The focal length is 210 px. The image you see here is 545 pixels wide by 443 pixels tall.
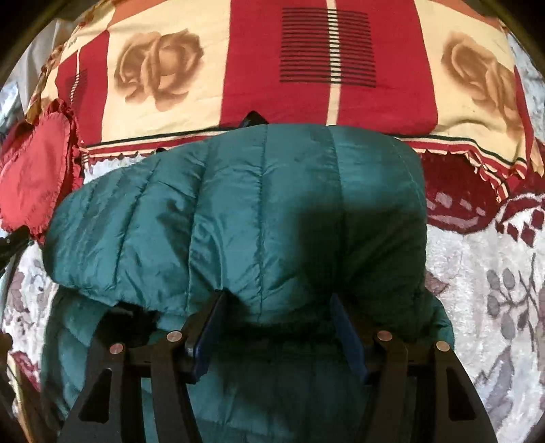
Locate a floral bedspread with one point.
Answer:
(493, 290)

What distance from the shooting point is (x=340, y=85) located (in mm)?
193

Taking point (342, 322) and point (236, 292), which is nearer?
point (342, 322)

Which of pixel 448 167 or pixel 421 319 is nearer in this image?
pixel 421 319

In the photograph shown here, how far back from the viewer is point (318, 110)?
0.216m

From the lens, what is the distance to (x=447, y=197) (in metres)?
0.186

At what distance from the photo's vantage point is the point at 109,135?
0.266 meters

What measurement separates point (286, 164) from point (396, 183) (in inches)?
2.80

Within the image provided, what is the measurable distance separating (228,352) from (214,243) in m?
0.065

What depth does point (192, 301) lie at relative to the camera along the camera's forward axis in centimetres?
11.6

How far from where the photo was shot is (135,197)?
137 millimetres

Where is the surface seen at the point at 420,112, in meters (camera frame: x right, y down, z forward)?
(0.185, -0.162, 0.180)

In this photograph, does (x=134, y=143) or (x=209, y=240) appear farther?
(x=134, y=143)

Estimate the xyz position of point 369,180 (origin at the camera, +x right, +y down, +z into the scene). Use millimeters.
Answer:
(58, -37, 115)

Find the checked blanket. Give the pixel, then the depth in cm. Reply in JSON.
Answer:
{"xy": [170, 112], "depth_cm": 24.0}

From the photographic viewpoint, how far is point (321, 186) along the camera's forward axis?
117 mm

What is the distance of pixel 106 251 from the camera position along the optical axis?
0.400ft

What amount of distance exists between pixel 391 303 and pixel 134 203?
18.6 cm

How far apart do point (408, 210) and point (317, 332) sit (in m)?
0.089
